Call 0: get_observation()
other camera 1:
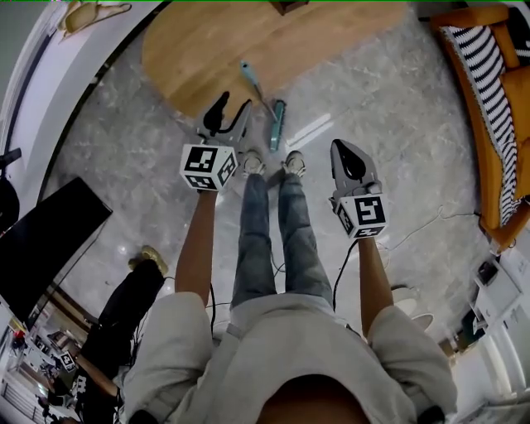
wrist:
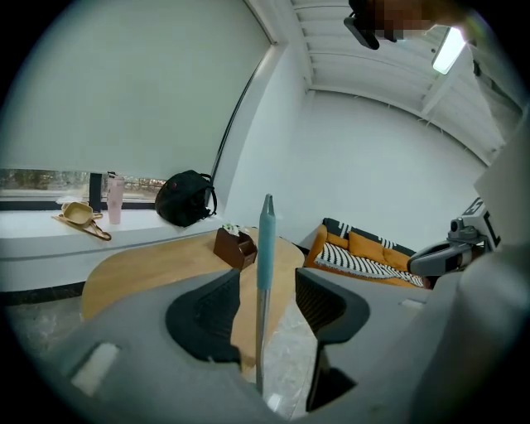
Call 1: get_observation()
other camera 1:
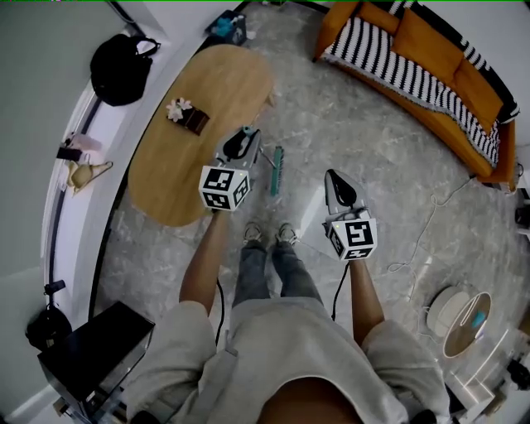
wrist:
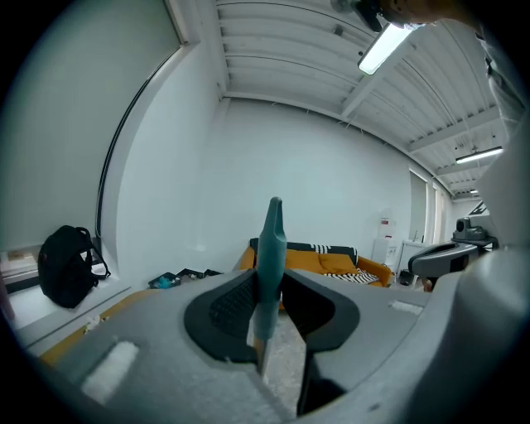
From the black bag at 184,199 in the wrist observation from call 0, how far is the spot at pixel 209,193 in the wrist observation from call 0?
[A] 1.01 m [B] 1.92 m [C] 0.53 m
[C]
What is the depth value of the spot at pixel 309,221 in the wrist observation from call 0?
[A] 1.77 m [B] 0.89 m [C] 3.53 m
[A]
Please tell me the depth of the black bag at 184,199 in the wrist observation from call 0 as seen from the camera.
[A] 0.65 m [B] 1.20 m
[A]
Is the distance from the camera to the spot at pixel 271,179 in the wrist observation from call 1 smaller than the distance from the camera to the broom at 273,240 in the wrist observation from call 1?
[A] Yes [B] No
[B]
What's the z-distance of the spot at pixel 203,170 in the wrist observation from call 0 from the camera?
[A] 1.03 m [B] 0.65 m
[A]
